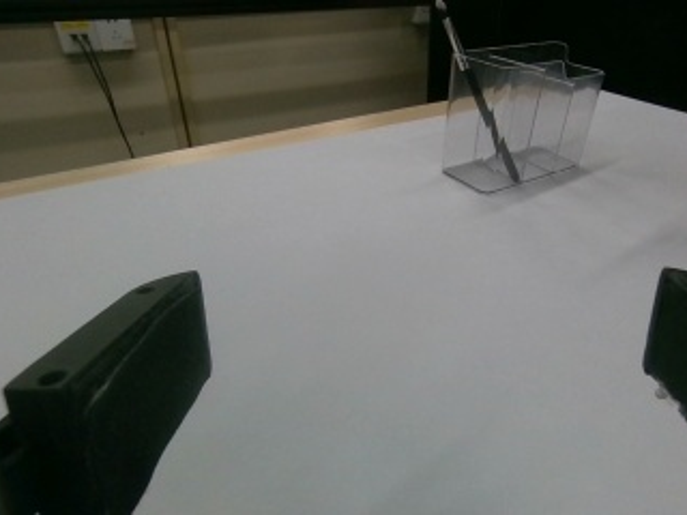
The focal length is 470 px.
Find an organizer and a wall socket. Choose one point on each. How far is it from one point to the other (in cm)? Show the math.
Organizer: at (539, 91), depth ≈ 35.4 cm
Wall socket: at (110, 33), depth ≈ 118.8 cm
Offset in the image plane ≈ 93.3 cm
Depth offset = 118.8 - 35.4 = 83.4 cm
Straight-line distance = √(offset in the image plane² + depth offset²) = √(93.3² + 83.4²) = 125.1 cm
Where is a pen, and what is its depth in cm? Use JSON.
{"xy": [464, 67], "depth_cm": 35.2}
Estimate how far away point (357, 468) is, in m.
0.180
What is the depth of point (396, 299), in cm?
26.7
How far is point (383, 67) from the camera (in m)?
1.716
